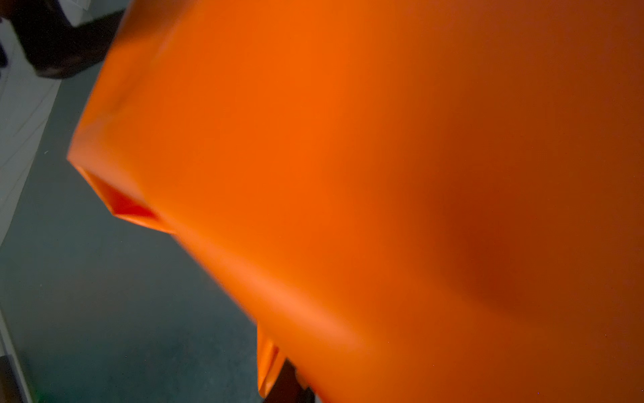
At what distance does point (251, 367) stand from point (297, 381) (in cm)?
6.3

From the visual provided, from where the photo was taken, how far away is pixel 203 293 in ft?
0.48

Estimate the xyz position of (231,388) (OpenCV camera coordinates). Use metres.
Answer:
(-0.055, 0.100, 0.124)

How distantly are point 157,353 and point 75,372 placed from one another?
118 mm

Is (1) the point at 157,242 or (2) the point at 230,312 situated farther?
(1) the point at 157,242

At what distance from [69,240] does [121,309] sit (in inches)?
5.58

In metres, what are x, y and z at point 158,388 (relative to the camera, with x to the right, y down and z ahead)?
(-0.115, 0.120, 0.149)

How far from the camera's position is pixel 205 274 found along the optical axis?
0.15m

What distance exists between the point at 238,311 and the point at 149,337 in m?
0.09

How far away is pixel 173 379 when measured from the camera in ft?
0.47

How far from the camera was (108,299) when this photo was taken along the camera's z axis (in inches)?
7.64

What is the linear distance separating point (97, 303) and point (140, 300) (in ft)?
0.22

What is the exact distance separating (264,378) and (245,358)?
0.094ft

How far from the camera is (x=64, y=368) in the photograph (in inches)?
8.12

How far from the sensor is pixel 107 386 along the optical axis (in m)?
0.17

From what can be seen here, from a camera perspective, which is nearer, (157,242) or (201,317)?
(201,317)

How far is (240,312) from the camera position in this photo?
0.13 metres

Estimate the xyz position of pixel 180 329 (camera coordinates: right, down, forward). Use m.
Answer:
(-0.100, 0.084, 0.149)

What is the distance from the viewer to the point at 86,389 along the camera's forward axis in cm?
18.5

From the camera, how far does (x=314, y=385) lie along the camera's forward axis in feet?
0.23
